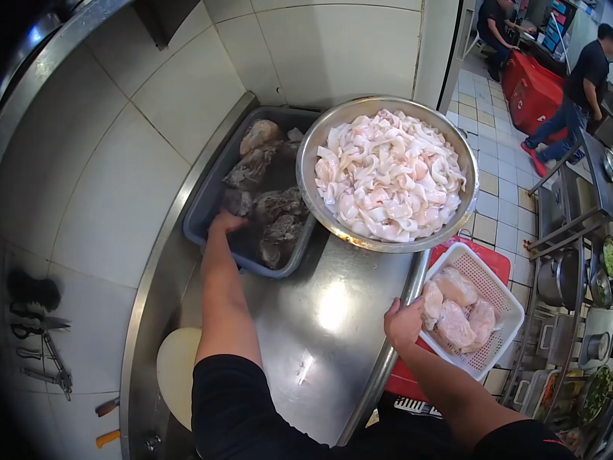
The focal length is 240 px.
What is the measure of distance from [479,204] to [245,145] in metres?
1.571

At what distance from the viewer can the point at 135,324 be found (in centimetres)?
51.0

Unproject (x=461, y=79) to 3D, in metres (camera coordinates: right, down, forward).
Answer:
(1.613, -1.654, 1.735)

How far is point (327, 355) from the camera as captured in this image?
55.5 cm

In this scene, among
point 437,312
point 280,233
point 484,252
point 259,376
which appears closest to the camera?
point 259,376

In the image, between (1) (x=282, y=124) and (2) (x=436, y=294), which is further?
(1) (x=282, y=124)

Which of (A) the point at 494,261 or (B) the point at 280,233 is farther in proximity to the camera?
(A) the point at 494,261

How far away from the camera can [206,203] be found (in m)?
0.656

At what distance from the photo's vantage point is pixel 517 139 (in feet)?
4.626

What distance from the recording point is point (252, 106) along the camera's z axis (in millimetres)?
743

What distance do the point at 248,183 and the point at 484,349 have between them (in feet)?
3.353

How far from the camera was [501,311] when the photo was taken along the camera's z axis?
636 mm

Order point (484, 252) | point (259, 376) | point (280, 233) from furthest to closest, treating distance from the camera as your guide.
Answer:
point (484, 252), point (280, 233), point (259, 376)

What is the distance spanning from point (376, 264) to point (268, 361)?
0.413 metres

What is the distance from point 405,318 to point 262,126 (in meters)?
0.686

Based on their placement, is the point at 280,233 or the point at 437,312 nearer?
the point at 280,233

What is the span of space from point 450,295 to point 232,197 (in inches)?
31.78

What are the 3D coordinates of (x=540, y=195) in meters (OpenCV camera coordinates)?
(1.684, -0.269, 1.048)

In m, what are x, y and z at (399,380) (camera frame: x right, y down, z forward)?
(0.309, 0.527, 0.648)

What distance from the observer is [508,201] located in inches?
50.12

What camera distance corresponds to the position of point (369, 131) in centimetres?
48.7

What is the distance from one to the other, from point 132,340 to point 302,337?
52.1 cm

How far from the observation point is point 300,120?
2.322 feet
